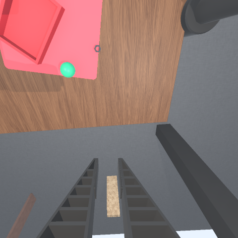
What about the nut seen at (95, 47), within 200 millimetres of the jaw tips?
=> no
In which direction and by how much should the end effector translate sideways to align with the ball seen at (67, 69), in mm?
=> left 105 millimetres
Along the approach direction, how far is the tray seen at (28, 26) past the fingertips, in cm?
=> approximately 28.1 centimetres
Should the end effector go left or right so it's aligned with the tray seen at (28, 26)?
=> left
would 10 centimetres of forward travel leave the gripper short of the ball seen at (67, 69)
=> yes
